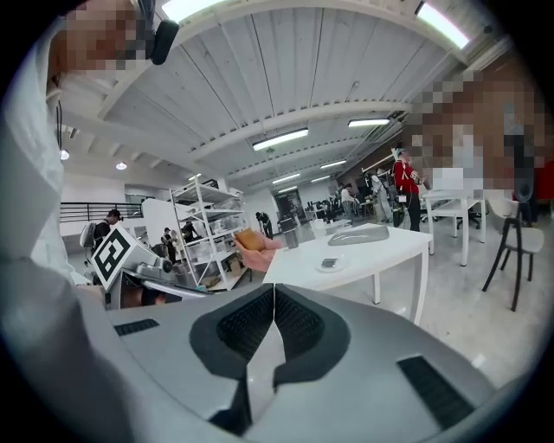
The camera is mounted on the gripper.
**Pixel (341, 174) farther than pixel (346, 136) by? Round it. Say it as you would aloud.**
seven feet

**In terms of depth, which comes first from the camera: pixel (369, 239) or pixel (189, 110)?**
pixel (369, 239)

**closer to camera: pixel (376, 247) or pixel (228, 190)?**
pixel (376, 247)

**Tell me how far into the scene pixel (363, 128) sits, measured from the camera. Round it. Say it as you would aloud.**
ten feet

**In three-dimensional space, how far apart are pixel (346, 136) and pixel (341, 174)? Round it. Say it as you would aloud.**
seven feet

